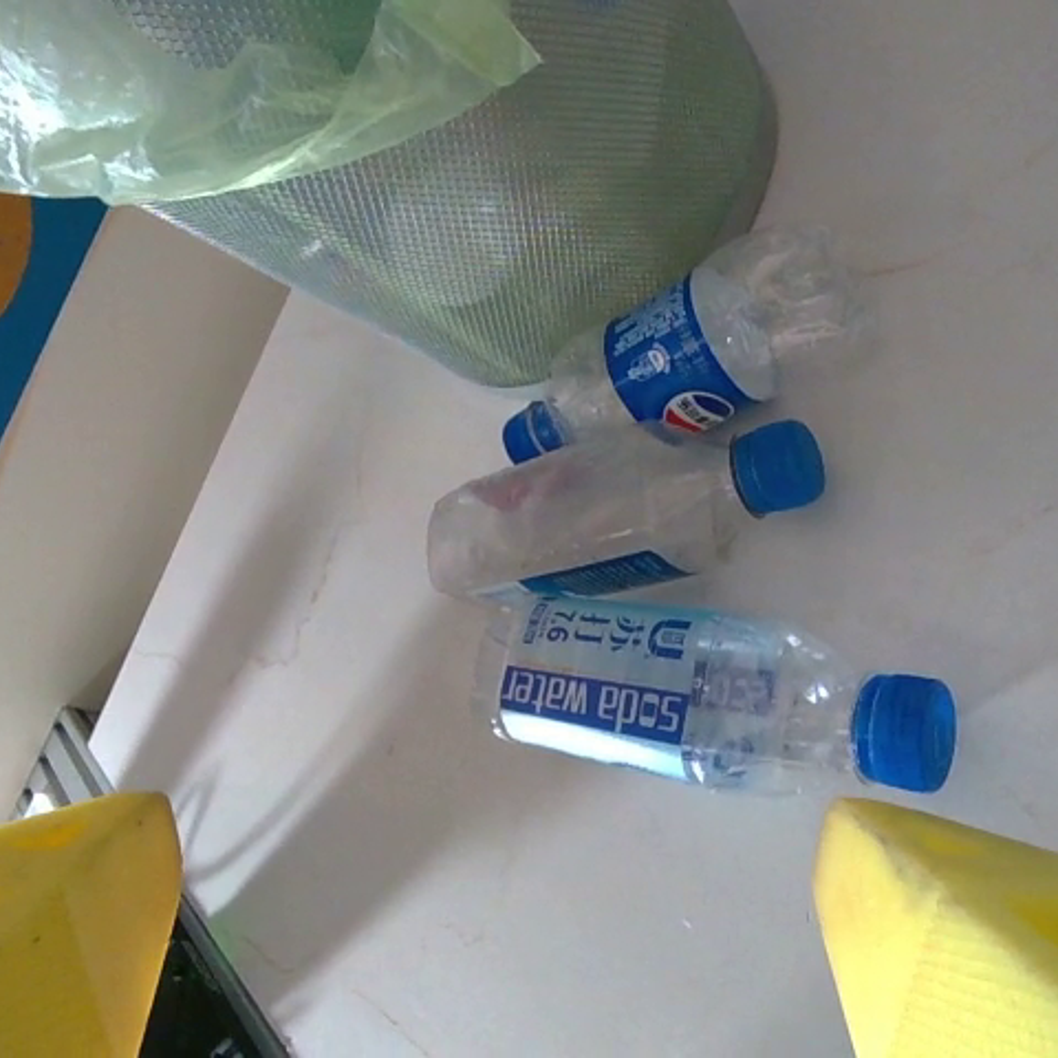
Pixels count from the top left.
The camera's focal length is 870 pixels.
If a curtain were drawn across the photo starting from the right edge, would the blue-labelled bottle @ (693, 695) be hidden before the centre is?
yes
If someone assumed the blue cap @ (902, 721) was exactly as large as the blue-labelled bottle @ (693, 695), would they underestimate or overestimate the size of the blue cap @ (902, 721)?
overestimate
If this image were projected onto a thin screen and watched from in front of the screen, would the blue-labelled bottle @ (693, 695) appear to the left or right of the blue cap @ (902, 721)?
left
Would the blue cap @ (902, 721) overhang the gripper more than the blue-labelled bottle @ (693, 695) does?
no
